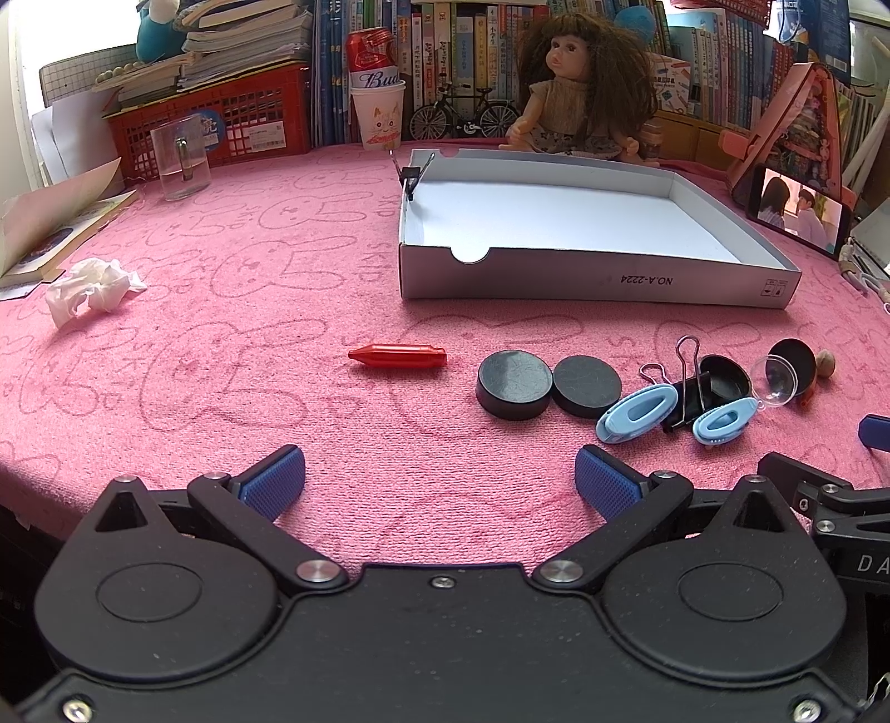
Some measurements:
<question>As the image shows it, is the black binder clip at column 409, row 177 left or right of the pink cloth at column 273, row 272?</question>
<answer>right</answer>
<question>in the image, relative to the black cap at column 514, row 382, is the pink cloth at column 273, row 272 left or right?</question>
<answer>left</answer>
<question>Fingers open to 0.06 m. Is the black cap at column 514, row 382 narrow enough for them? (Y/N)</question>
<answer>Y</answer>
<question>The black binder clip at column 409, row 177 won't move. To reach it, does the light blue clip at column 647, row 407 go up or down in the image?</question>
<answer>up</answer>
<question>Which horizontal direction does the pink cloth at column 273, row 272 take toward the light blue clip at column 647, row 407 in this image, right or left?</question>
<answer>right</answer>
<question>If the robot picked up the pink cloth at column 273, row 272 and carried it over to the black cap at column 514, row 382, would it move up or down in the image?</question>
<answer>down</answer>
